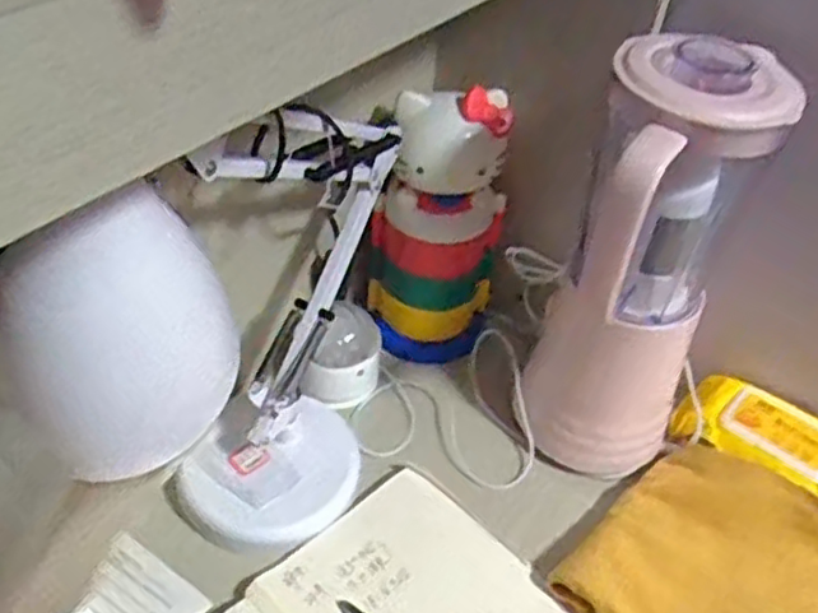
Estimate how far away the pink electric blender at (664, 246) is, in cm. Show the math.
Opposite edges: (728, 38), (551, 459)
True span ≈ 34.5 cm
Apparent span = √((728 − 551)² + (459 − 38)²) = 457 px
Focal length ≈ 820 px
Distance from the camera = focal length × true span / apparent span = 820 × 34.5 / 457 = 61.9 cm
